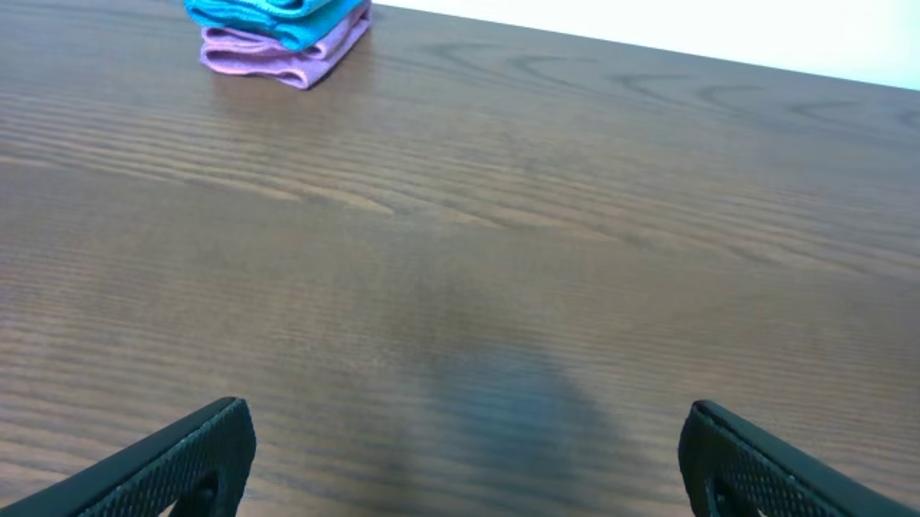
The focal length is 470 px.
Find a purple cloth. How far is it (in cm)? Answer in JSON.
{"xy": [240, 52], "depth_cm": 38.4}
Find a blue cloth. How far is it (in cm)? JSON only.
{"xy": [298, 33], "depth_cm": 37.5}
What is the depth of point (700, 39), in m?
0.570
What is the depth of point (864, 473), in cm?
23.6
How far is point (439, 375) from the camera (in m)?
0.242
